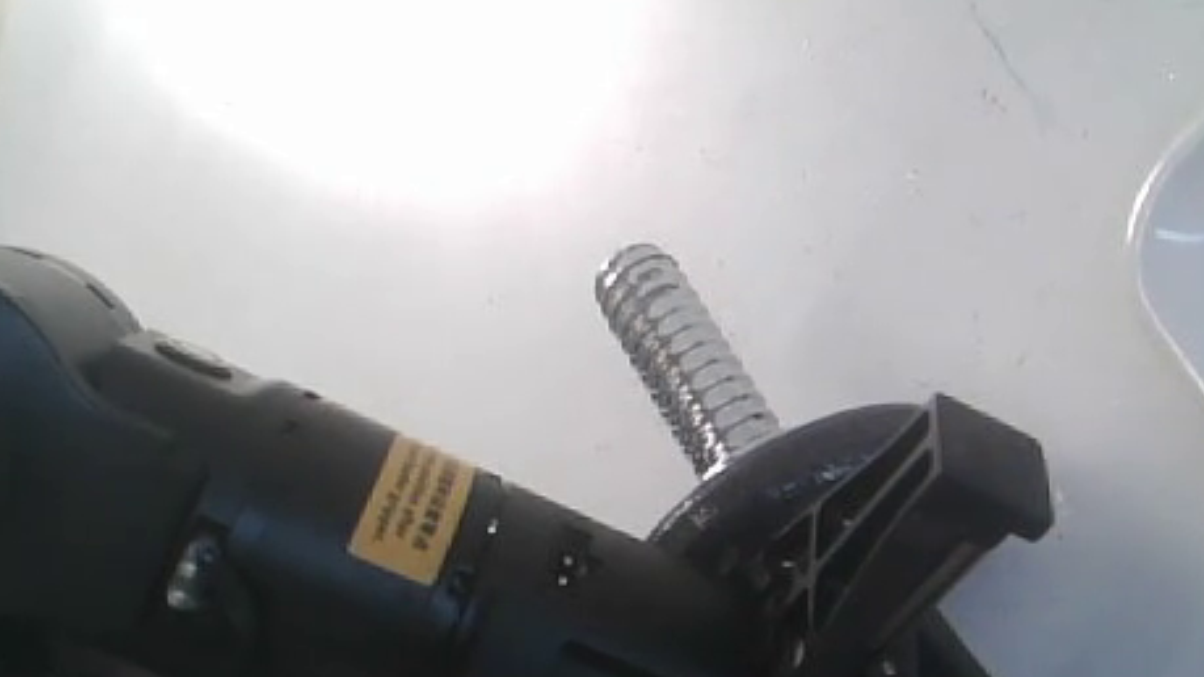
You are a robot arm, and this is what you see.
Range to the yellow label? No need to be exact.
8 inches
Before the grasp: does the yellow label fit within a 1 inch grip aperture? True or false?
True
